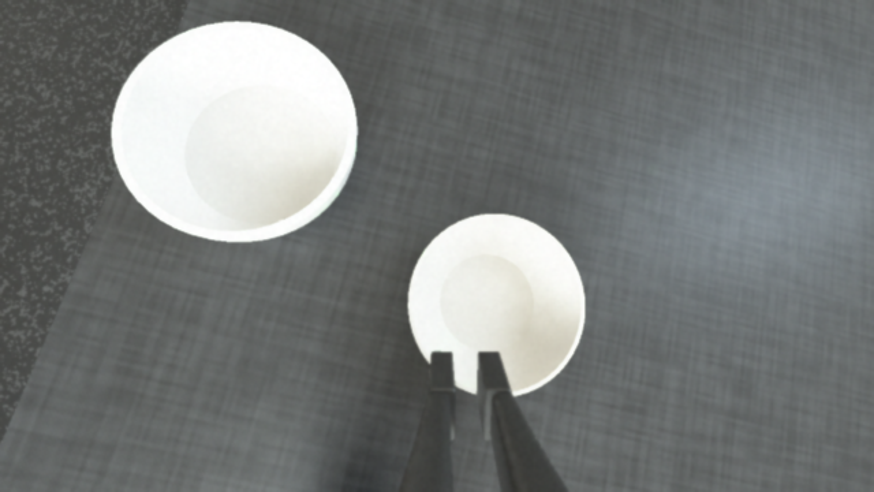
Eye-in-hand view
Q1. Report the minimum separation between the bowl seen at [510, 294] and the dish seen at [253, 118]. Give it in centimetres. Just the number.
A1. 6.3

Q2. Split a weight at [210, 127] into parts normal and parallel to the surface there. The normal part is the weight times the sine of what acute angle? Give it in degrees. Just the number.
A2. 90

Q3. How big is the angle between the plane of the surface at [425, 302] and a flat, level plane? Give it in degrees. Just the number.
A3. 45

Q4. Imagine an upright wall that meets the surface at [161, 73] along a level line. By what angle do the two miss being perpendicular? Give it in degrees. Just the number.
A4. 83

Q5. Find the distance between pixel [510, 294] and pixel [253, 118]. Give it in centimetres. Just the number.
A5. 21.2

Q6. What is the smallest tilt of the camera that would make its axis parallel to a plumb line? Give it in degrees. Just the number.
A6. 10

